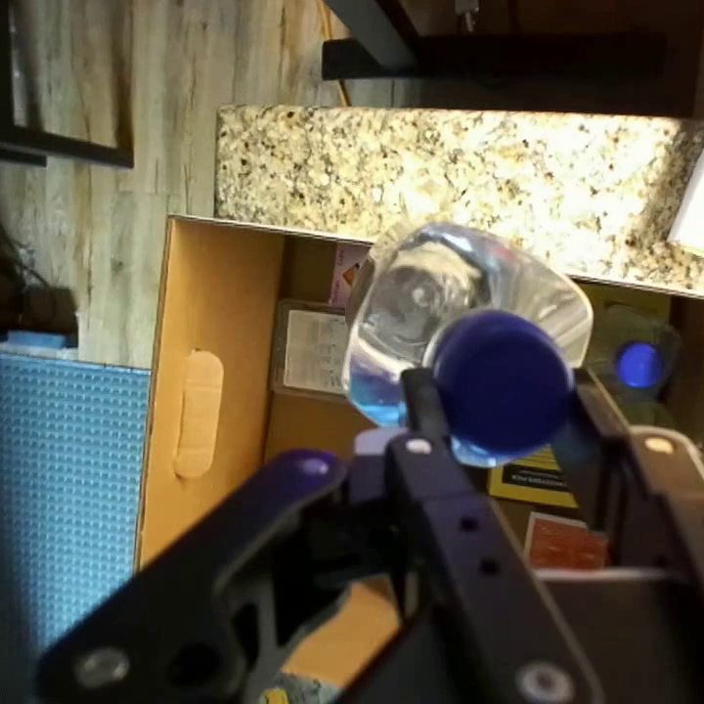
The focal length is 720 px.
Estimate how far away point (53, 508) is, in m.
1.833
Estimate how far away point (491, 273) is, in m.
0.205
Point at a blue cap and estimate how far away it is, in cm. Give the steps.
Pixel: (500, 368)
Opposite edges: (481, 311), (528, 452)
Apparent span = √((528 - 481)² + (452 - 311)²) = 149 px
Real span ≈ 3.3 cm
Distance from the camera = focal length · real span / apparent span = 720 · 3.3 / 149 = 15.9 cm
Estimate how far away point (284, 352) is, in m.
0.734
